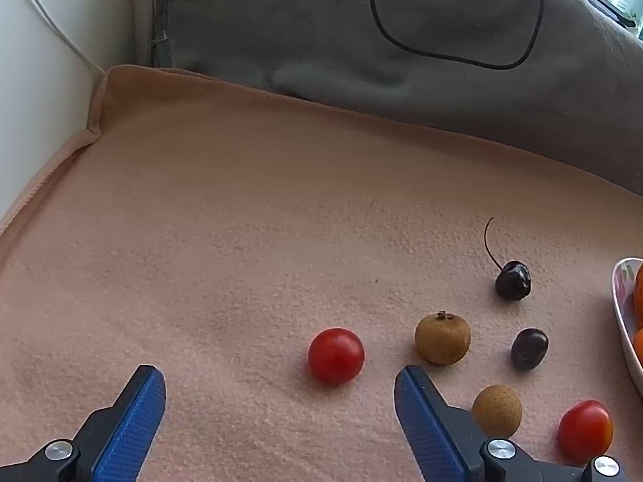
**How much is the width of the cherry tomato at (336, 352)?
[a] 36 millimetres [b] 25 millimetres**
[b] 25 millimetres

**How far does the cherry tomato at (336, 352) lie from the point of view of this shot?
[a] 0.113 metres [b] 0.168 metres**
[b] 0.168 metres

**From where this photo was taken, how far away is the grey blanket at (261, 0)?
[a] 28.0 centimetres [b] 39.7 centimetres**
[a] 28.0 centimetres

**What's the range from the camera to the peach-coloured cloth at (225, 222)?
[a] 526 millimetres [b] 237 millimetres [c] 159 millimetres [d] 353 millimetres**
[b] 237 millimetres

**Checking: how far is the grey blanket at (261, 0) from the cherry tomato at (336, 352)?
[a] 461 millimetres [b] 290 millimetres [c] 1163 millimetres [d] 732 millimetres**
[b] 290 millimetres

